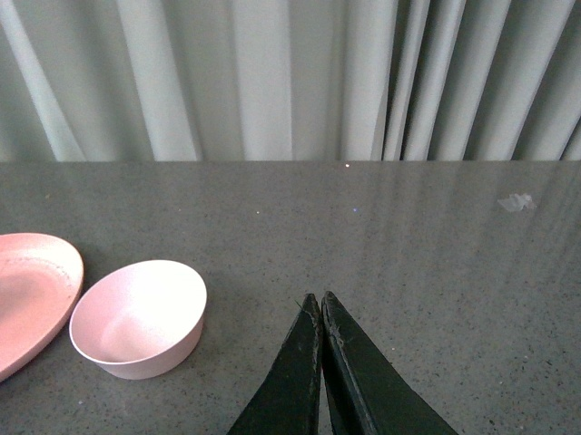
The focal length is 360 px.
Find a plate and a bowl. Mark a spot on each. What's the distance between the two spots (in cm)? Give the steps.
Plate: pixel (41, 265), depth ~ 43.6 cm
Bowl: pixel (136, 323), depth ~ 36.5 cm
Difference across the image ~ 15.6 cm
Depth difference = 43.6 - 36.5 = 7.1 cm
Straight-line distance = sqrt(difference across the image**2 + depth difference**2) = sqrt(15.6**2 + 7.1**2) = 17.1 cm
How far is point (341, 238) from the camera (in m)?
0.483
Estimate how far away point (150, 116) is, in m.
0.642
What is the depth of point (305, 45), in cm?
55.5
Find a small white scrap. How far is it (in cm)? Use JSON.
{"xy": [515, 203], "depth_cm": 55.6}
